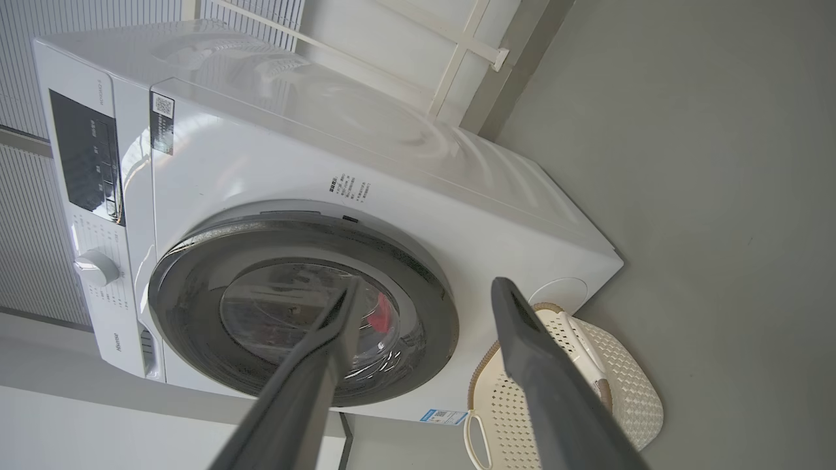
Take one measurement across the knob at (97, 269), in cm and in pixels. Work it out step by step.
True span ≈ 5.4 cm
Opposite edges: (82, 254), (110, 282)
Apparent span = sqrt((110 - 82)^2 + (282 - 254)^2) = 40 px
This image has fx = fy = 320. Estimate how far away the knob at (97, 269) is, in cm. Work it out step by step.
Distance = focal length * true span / apparent span = 320 * 5.4 / 40 = 43.2 cm
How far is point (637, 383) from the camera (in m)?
0.388
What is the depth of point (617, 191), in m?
0.579
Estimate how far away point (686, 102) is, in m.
0.493
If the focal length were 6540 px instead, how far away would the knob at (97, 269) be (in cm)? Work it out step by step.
Distance = focal length * true span / apparent span = 6540 * 5.4 / 40 = 882.9 cm
